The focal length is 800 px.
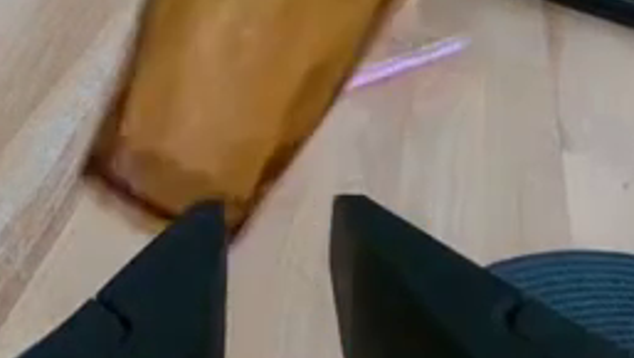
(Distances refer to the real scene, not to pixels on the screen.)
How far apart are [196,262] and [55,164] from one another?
0.303 metres

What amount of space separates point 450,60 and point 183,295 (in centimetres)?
48.7

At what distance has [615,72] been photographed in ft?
1.962

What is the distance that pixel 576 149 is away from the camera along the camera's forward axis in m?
0.507

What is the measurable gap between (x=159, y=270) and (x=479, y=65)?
49.2 centimetres

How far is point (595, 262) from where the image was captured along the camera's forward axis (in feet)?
1.392

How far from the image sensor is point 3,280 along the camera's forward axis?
31.0 centimetres

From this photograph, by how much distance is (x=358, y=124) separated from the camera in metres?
0.458

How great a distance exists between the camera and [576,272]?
415 millimetres

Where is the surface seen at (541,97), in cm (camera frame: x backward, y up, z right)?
(-54.1, 5.4, 14.2)

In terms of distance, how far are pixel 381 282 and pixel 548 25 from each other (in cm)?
57.6

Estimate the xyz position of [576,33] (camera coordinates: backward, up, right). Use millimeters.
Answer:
(-630, 112, 193)

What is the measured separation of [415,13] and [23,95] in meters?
0.297

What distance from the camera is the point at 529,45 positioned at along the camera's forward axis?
0.591 meters

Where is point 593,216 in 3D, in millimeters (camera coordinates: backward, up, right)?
(-461, -18, 146)

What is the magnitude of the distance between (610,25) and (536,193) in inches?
10.13

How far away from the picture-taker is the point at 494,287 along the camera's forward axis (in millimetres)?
81

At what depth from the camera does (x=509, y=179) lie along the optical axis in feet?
1.520
